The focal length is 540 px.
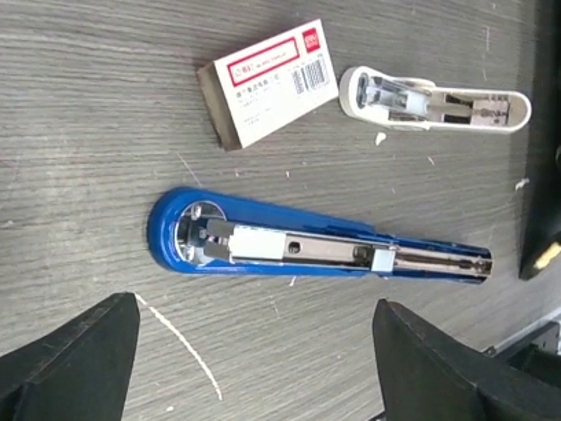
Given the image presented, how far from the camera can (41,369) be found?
0.088m

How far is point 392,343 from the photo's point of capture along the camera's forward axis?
4.66 inches

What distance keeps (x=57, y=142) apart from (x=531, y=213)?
46.9cm

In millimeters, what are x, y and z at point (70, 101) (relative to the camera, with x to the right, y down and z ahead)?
(-75, -39, 194)

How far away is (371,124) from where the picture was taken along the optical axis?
0.326 meters

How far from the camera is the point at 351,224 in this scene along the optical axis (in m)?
0.316

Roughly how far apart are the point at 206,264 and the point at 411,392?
0.469 ft

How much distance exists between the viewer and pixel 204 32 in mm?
233

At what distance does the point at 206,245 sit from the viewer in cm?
22.1

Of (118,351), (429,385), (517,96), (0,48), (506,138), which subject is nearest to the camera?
(429,385)

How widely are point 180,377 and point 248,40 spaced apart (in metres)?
0.158

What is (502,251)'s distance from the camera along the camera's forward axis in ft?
1.619

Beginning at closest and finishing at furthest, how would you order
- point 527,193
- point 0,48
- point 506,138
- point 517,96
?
point 0,48, point 517,96, point 506,138, point 527,193

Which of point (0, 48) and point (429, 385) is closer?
point (429, 385)

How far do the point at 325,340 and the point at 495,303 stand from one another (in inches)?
9.72

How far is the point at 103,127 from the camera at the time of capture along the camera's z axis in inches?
8.02

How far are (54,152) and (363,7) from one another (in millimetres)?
195

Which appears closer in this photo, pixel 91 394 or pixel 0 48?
pixel 91 394

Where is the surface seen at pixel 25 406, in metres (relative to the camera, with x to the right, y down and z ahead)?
(-0.036, 0.027, 0.072)

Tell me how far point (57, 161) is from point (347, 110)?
0.165 m

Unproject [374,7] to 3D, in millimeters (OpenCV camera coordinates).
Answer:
(53, -115, 315)

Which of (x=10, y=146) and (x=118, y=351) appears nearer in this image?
(x=118, y=351)

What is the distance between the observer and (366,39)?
0.313 meters
